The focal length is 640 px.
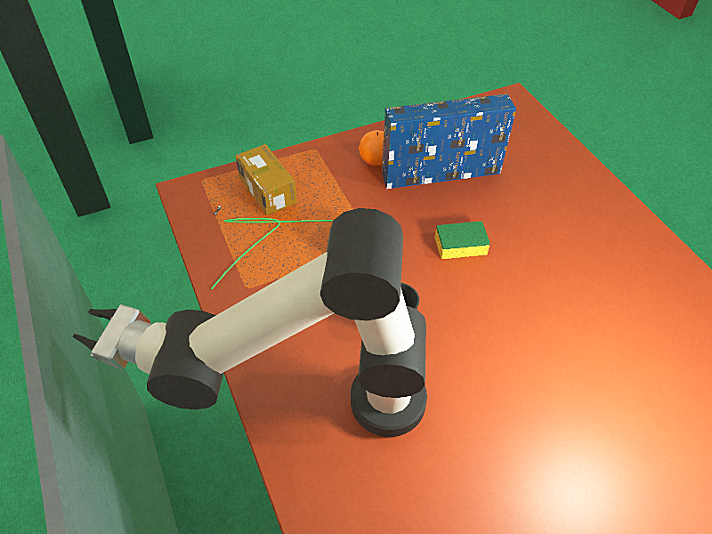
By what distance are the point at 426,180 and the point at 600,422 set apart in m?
0.643

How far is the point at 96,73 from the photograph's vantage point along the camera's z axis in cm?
329.3

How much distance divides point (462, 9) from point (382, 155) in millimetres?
2660

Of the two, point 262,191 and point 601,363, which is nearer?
point 601,363

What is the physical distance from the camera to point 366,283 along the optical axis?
30.48 inches

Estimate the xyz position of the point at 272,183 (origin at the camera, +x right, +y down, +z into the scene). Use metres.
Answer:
(-0.177, -0.177, 1.366)

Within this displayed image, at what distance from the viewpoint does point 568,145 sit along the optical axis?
5.121ft

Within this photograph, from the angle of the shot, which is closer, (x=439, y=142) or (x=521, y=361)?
(x=521, y=361)

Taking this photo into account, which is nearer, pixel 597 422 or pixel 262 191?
pixel 597 422

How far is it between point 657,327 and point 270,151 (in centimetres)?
87.8

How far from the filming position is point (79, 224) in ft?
8.595

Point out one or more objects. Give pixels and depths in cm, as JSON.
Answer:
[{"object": "box", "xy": [446, 140], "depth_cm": 137.9}]

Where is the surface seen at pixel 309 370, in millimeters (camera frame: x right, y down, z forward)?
(-84, 187, 1156)

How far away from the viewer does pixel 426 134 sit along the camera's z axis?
1356 millimetres

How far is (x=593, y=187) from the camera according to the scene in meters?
1.468

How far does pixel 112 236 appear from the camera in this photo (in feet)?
8.469

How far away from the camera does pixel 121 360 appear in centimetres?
95.6

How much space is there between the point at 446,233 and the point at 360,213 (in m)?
0.530
